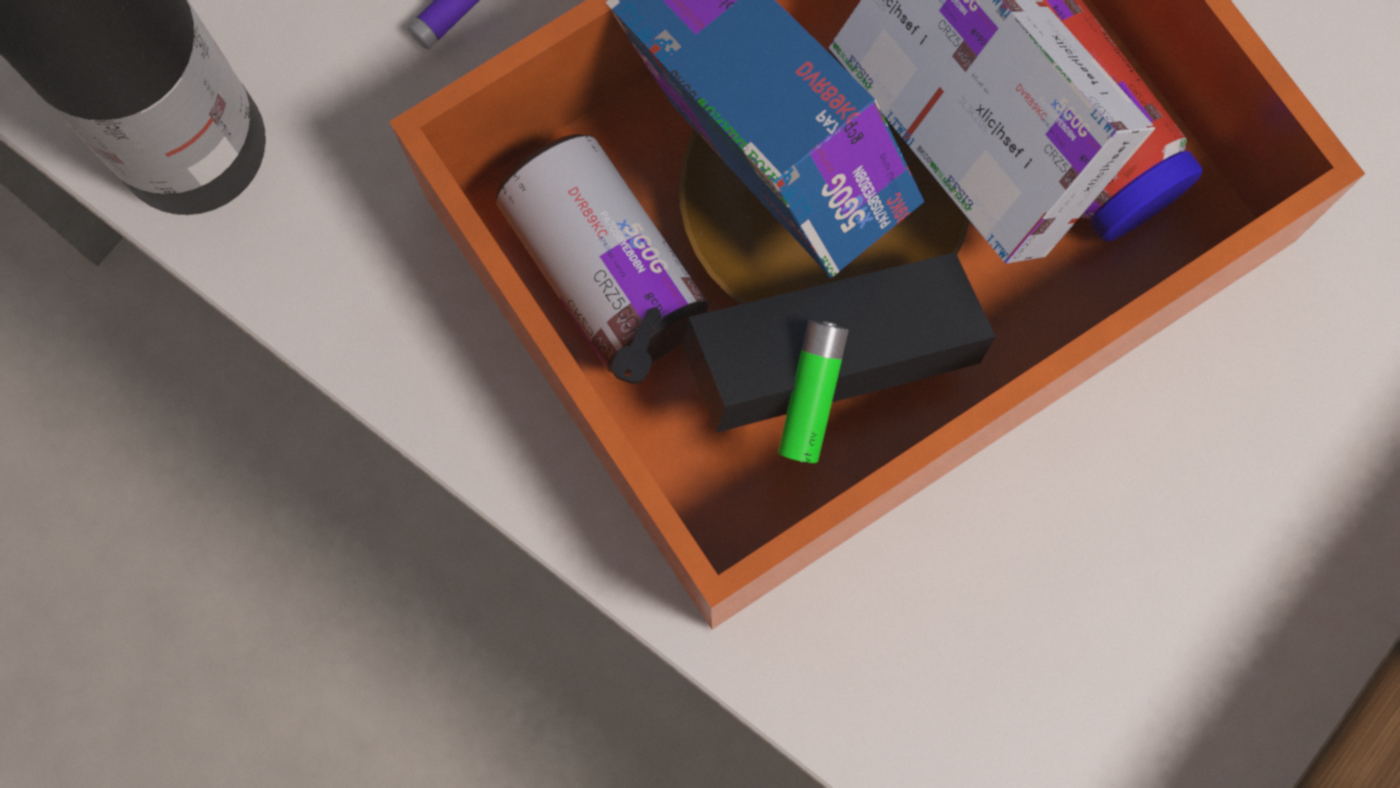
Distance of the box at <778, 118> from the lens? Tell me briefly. Around 0.920m.
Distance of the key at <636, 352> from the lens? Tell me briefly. Around 0.993m.
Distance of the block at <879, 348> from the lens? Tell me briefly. Around 0.983m.
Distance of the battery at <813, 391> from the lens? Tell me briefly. Around 0.959m.
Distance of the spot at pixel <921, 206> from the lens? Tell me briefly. Around 1.077m.
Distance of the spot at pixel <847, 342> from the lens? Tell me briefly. Around 0.982m.
